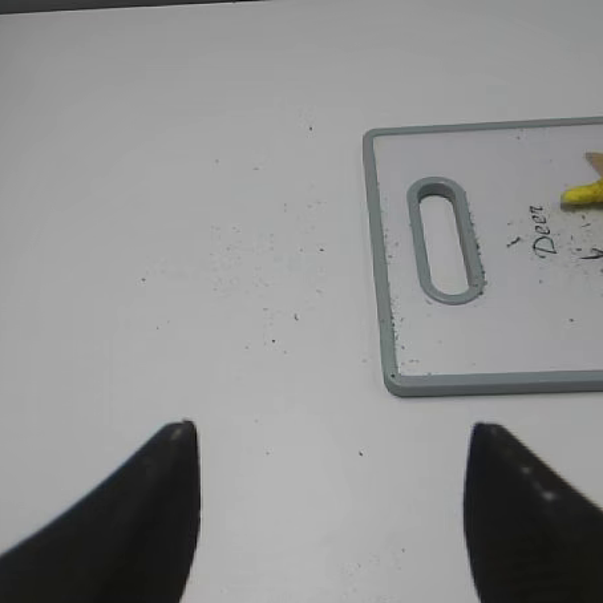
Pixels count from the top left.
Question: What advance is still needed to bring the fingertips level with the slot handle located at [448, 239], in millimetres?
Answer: 322 millimetres more.

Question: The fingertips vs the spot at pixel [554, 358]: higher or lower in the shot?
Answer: In the shot, the fingertips appear lower than the spot at pixel [554, 358].

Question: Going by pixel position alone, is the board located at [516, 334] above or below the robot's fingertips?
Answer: In the 2D image, the board located at [516, 334] is above the robot's fingertips.

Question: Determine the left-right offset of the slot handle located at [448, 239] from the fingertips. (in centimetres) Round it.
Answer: Estimate: 8 centimetres to the right.

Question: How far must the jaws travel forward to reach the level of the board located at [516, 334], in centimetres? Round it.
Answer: The board located at [516, 334] is 25 centimetres ahead.

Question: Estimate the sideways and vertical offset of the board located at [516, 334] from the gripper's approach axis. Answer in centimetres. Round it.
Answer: It's 11 centimetres to the right and 8 centimetres down.

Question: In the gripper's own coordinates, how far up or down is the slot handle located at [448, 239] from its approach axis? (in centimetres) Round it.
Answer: The gripper should go 4 centimetres down.

